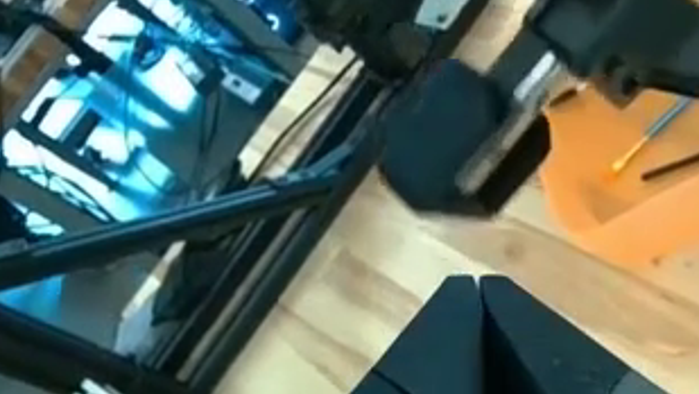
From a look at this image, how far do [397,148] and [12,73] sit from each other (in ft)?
4.668

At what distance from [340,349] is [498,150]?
15.47 inches

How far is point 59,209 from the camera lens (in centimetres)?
165.4

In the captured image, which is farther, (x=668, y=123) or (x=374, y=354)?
(x=374, y=354)

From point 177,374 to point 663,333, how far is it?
0.409 metres

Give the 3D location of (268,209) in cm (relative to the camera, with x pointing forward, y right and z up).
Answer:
(62.3, -6.6, -1.0)

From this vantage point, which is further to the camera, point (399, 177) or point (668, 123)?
point (668, 123)

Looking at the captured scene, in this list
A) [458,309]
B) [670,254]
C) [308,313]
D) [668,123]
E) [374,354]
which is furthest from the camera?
[308,313]

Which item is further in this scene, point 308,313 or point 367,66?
point 367,66

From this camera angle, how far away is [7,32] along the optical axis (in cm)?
151.9

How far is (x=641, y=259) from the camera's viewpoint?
440 millimetres

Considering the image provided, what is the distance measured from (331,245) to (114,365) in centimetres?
19.4

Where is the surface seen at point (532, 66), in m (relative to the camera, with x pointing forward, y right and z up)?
(0.196, 0.050, 0.035)

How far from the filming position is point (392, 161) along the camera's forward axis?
19.7 centimetres

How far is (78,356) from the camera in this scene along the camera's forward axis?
1.860 ft

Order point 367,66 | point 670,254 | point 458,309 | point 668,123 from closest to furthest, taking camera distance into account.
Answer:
point 458,309 → point 670,254 → point 668,123 → point 367,66

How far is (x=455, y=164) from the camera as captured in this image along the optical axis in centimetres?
19.1

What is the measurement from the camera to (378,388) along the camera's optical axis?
72mm

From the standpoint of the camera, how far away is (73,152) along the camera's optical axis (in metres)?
2.854

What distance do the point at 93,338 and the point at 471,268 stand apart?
0.298m

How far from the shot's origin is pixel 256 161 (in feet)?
2.513

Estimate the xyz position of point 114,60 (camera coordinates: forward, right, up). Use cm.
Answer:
(284.9, -87.0, 51.3)

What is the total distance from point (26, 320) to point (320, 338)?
0.211 m
